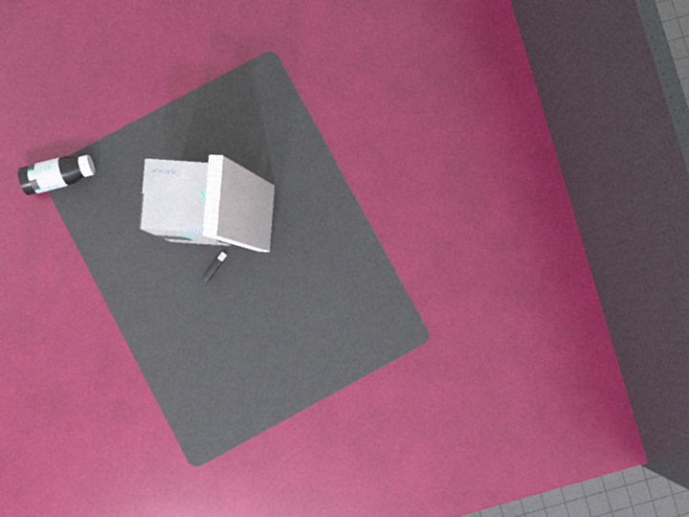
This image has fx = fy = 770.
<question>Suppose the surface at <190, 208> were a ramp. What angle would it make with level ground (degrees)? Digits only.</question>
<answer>0</answer>
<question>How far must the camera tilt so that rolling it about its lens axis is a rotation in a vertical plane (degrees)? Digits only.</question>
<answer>86</answer>
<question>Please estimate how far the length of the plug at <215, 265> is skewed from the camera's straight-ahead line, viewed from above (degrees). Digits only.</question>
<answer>33</answer>
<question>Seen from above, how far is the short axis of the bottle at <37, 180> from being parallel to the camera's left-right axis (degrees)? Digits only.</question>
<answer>72</answer>
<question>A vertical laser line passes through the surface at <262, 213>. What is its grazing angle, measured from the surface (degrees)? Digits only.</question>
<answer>13</answer>
